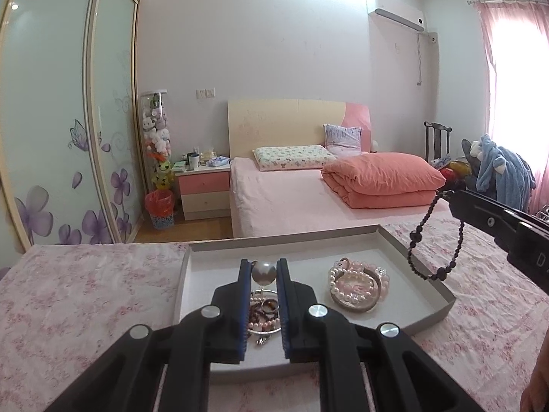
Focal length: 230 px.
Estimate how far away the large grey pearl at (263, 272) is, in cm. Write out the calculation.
True size ≈ 1.3 cm
Opposite edges: (262, 286), (265, 262)
Size in the image = √((265 − 262)² + (286 − 262)²) = 24 px
Distance from the camera = focal length × true size / size in the image = 230 × 1.3 / 24 = 12.5 cm
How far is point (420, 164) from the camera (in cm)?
120.8
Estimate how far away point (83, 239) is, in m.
1.050
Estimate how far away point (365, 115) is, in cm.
220.8
